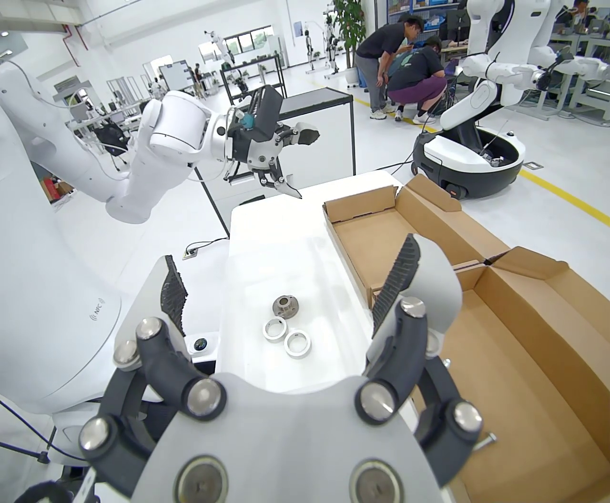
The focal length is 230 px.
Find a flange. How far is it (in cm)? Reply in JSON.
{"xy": [286, 306], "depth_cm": 46.7}
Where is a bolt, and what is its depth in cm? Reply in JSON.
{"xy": [483, 441], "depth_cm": 26.1}
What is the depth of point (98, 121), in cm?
384.4
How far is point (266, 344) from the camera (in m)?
0.439
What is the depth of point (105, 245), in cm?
220.6
